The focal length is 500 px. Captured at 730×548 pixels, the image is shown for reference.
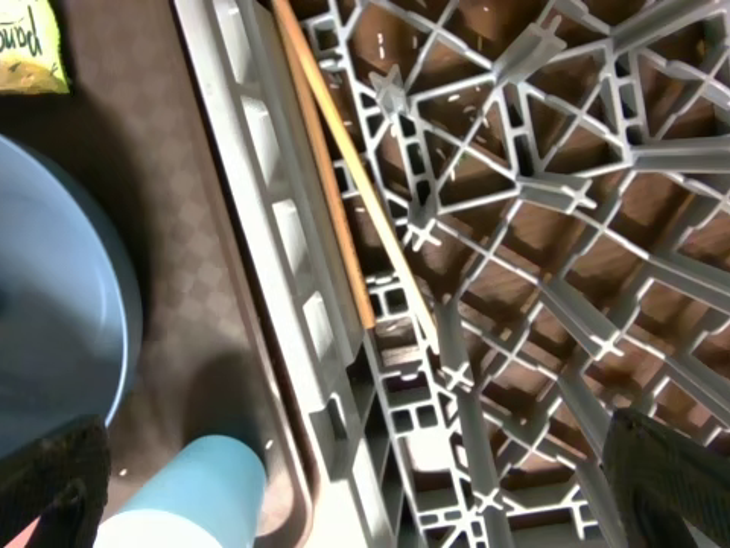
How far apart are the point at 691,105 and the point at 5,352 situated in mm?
397

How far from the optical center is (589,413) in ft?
0.788

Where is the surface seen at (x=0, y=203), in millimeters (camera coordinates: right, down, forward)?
(-210, -41, 279)

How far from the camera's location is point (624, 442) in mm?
84

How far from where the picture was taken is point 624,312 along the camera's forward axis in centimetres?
24.2

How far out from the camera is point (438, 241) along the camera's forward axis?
0.837 feet

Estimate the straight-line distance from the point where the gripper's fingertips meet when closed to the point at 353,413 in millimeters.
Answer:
123

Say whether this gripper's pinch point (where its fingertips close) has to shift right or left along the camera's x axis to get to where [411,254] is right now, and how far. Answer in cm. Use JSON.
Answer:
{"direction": "right", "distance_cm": 2.6}

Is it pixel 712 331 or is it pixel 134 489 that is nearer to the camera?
pixel 712 331

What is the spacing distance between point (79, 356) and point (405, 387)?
0.198 m

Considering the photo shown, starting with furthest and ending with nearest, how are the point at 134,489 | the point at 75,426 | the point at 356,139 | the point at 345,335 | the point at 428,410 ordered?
the point at 134,489
the point at 428,410
the point at 356,139
the point at 345,335
the point at 75,426

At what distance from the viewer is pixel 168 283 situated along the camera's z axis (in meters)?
0.283

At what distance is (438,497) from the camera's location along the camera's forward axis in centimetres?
28.7

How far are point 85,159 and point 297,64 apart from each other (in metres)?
0.137

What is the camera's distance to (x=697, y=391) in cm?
22.4

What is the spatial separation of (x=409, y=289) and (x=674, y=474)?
0.176 metres

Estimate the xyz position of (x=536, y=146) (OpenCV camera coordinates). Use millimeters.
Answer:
(81, -60, 233)

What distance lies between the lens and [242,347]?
0.287m

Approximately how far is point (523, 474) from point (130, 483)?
24.7cm

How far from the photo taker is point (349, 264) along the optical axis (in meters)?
0.244

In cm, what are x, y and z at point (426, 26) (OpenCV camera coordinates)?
(2.8, -11.3, 22.5)

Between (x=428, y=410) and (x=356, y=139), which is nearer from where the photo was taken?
(x=356, y=139)

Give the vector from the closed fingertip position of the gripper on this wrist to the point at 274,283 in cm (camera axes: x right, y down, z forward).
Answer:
(-3.0, -3.1, 7.9)

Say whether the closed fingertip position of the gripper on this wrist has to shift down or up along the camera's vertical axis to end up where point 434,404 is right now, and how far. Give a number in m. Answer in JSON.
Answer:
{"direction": "down", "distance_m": 0.035}

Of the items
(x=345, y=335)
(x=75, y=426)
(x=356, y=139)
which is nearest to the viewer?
(x=75, y=426)

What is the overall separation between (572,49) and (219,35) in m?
0.155
